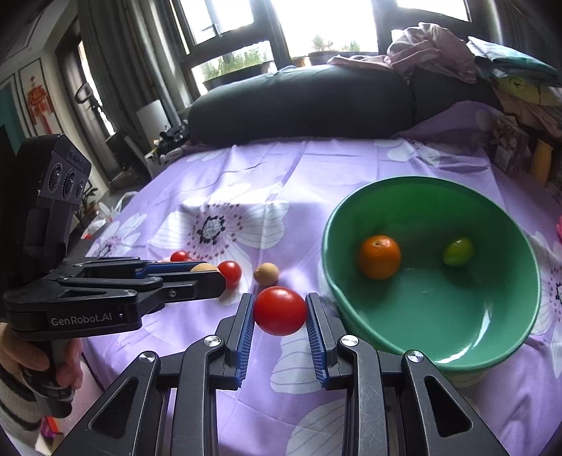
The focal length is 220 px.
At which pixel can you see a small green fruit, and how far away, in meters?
(458, 251), 0.179 meters

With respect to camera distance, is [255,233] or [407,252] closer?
[407,252]

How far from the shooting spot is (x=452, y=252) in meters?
0.183

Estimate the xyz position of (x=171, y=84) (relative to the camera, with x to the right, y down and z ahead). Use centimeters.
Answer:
(-69.3, -92.9, 107.5)

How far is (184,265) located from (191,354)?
105 mm

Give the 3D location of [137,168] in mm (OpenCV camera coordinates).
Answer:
(-1001, -433, 1278)

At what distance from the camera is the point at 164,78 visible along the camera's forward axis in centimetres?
102.6

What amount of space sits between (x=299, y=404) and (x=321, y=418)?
2.1 cm

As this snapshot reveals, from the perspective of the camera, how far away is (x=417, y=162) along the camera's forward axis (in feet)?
1.108

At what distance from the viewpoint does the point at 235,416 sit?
0.119 m

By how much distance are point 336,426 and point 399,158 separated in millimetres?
437

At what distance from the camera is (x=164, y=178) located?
1.941 feet

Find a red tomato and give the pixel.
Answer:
(280, 311)

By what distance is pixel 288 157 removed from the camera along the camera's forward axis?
48.1 centimetres

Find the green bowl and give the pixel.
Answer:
(472,341)

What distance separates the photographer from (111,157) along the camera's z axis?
6.214ft

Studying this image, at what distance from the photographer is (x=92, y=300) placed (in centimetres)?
6.4

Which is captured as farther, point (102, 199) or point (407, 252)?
point (102, 199)

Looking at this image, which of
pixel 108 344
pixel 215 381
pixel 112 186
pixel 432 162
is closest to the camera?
pixel 215 381

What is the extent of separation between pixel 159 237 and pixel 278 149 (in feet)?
1.156
